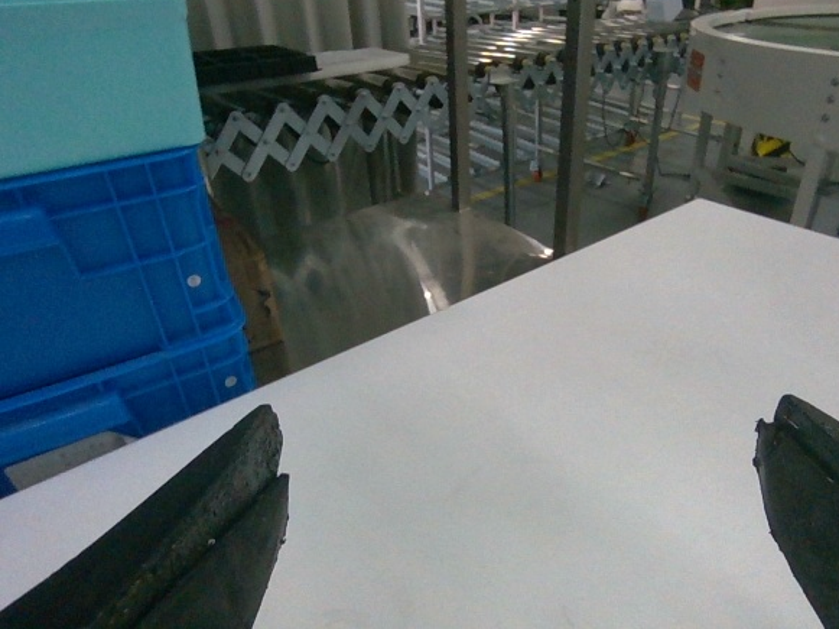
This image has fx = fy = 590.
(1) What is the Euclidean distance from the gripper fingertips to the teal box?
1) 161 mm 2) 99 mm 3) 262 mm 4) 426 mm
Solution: 4)
